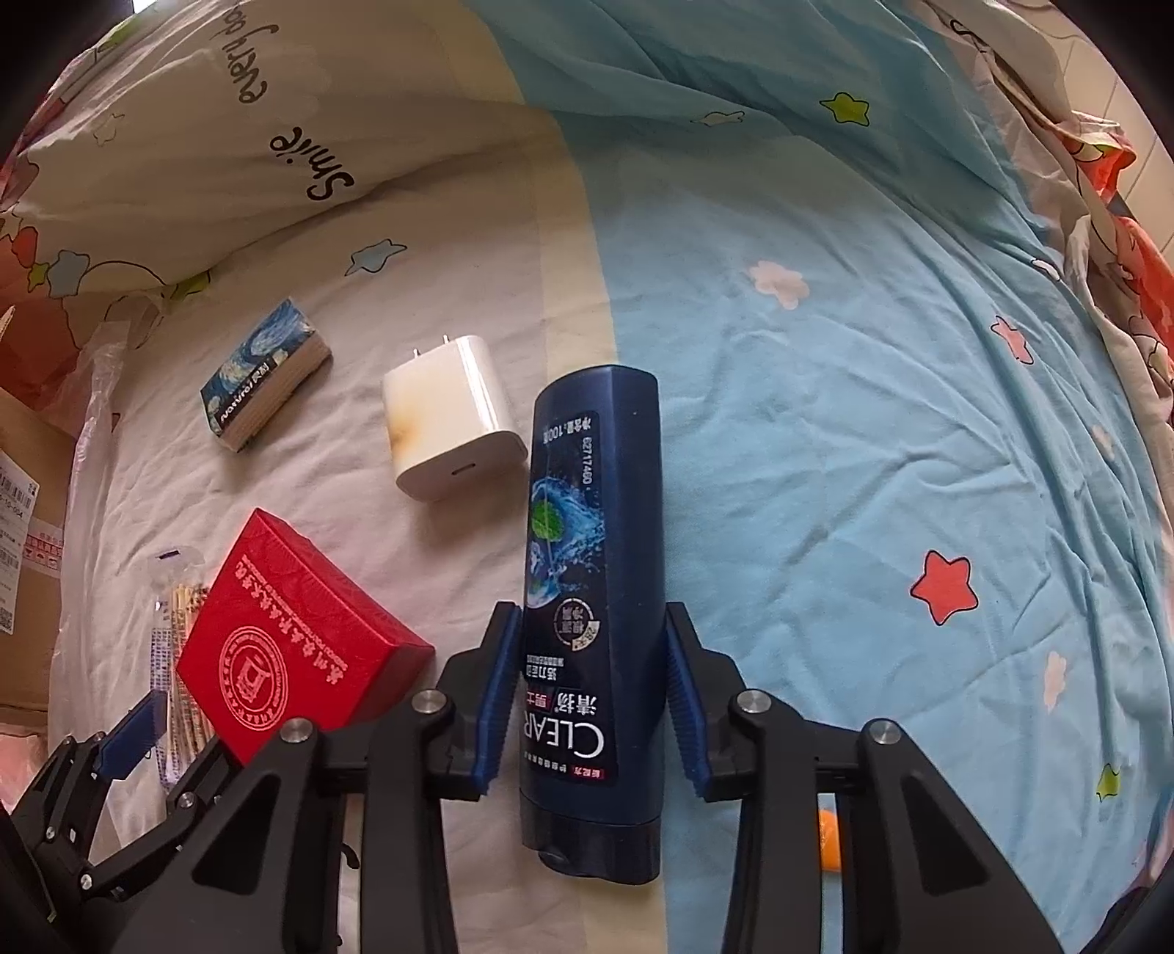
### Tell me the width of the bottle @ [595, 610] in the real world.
In reality, the bottle @ [595, 610] is 3.5 cm wide.

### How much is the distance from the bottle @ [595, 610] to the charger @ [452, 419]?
The segment joining the bottle @ [595, 610] and the charger @ [452, 419] has a length of 7.2 cm.

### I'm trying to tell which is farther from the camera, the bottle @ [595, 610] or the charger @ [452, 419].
Of the bottle @ [595, 610] and the charger @ [452, 419], the one with the larger depth is the charger.

